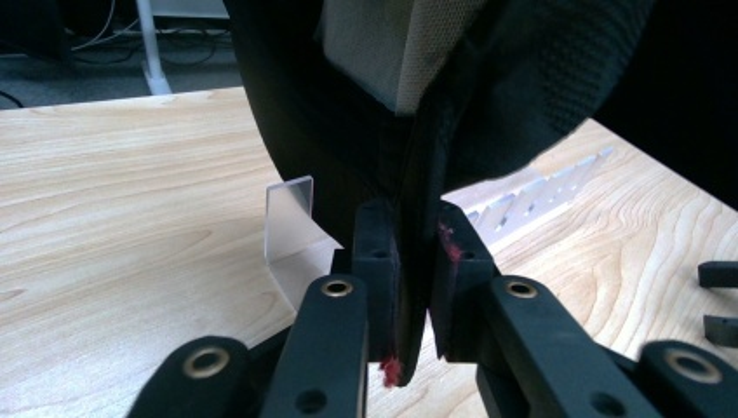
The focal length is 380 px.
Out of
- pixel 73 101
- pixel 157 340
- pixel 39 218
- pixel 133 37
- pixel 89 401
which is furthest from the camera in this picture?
pixel 133 37

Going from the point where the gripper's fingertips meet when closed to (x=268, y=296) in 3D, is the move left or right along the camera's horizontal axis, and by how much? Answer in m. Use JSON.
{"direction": "left", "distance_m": 0.070}

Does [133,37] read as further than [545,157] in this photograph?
Yes

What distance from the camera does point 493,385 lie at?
0.226 ft

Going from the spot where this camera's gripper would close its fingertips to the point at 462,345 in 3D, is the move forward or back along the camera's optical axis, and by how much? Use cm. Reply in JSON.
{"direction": "back", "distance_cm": 3.1}

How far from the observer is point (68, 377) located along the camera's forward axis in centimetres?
17.6

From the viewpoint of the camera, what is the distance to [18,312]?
0.191 meters

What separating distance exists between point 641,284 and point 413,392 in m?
0.227

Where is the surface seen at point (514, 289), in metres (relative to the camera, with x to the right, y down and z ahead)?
(0.029, 0.016, 0.073)

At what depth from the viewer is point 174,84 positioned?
1509mm

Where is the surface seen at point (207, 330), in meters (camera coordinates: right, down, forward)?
(-0.088, 0.067, 0.207)

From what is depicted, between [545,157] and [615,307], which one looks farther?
[545,157]

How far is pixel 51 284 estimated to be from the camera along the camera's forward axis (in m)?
0.204

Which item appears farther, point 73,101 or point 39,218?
point 73,101

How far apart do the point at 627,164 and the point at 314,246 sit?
0.410 metres

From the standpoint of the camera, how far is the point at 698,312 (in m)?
0.300

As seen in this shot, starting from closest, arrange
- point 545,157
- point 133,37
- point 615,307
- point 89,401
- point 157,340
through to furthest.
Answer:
point 89,401 < point 157,340 < point 615,307 < point 545,157 < point 133,37

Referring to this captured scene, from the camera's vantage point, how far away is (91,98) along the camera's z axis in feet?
4.299

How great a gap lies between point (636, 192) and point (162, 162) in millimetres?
469

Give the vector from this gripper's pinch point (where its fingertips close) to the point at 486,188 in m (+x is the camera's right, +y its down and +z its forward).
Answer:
(0.103, -0.025, 0.246)

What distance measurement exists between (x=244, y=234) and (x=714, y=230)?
1.529ft

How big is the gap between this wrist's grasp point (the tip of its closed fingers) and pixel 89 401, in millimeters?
171

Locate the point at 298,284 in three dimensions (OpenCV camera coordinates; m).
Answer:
(-0.043, 0.048, 0.237)

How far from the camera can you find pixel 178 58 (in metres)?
1.654

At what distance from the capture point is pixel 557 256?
1.017 ft

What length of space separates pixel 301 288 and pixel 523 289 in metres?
0.181

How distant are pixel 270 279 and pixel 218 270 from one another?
0.032 meters
